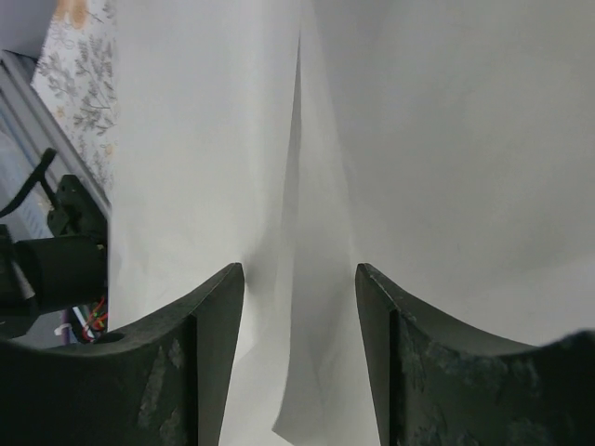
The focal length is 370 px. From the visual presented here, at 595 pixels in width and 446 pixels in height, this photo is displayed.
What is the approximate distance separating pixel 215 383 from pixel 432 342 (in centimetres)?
6.7

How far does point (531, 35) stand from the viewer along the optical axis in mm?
160

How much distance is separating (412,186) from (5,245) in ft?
0.908

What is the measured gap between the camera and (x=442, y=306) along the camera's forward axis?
18.7 cm

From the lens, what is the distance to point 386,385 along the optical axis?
10.1 centimetres

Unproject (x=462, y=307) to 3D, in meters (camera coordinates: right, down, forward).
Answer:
(0.081, 0.040, 0.182)

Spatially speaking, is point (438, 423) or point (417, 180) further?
point (417, 180)

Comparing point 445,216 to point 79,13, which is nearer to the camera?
point 445,216

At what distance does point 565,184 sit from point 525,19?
7.6 cm

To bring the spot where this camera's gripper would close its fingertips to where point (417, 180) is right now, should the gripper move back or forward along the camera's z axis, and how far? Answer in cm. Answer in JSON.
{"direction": "forward", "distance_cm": 4.0}

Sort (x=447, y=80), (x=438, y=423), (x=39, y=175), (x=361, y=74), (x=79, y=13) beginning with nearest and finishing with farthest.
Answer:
(x=438, y=423) < (x=447, y=80) < (x=361, y=74) < (x=39, y=175) < (x=79, y=13)

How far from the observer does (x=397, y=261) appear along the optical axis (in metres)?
0.198

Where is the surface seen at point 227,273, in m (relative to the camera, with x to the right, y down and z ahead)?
(-0.026, 0.017, 0.130)

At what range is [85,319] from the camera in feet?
1.202

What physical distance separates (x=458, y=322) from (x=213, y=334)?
6.6 cm

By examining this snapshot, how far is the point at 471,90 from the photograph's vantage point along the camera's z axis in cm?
17.3

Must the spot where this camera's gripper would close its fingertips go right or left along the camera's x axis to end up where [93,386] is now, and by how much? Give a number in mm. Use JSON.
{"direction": "left", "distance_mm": 26}

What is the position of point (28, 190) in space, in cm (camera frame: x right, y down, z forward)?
(-23.2, -3.1, 30.6)

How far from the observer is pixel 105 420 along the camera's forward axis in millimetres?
54

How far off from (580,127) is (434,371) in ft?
0.481

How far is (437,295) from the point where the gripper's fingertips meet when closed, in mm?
84

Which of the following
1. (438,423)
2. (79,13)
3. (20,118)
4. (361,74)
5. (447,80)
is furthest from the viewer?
(20,118)

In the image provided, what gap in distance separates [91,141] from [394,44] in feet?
0.962

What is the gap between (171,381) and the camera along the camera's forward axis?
0.072 m

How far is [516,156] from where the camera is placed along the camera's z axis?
166 mm

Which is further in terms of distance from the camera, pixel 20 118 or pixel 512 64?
pixel 20 118

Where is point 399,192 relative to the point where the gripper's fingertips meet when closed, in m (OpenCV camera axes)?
(0.054, -0.038, 0.046)
